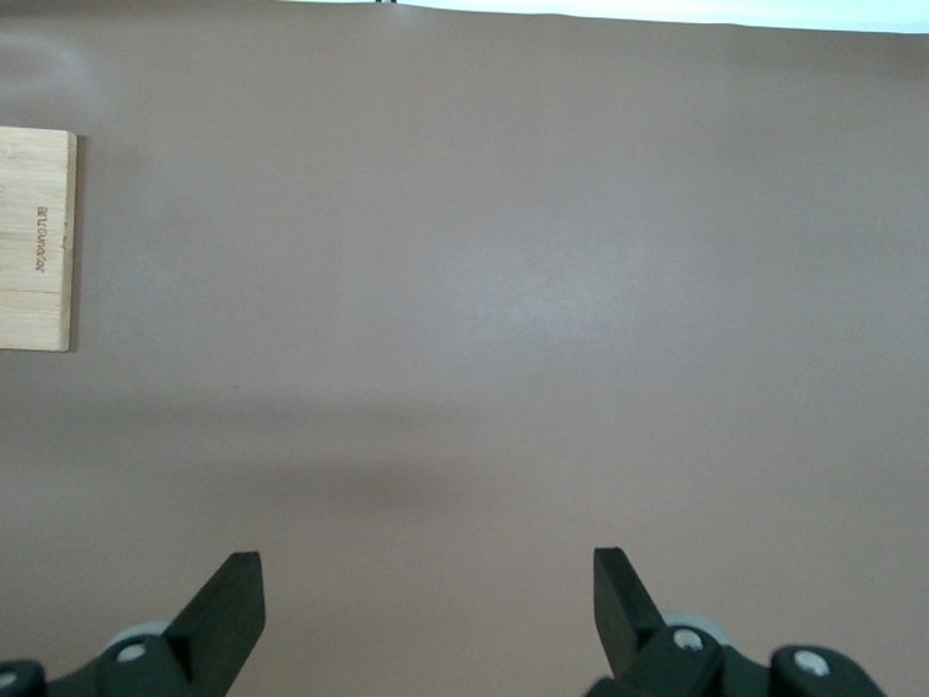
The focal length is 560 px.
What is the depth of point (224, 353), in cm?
62.5
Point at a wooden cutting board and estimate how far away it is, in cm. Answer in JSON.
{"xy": [37, 159], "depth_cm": 59.9}
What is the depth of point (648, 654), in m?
0.104
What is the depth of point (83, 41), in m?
0.613
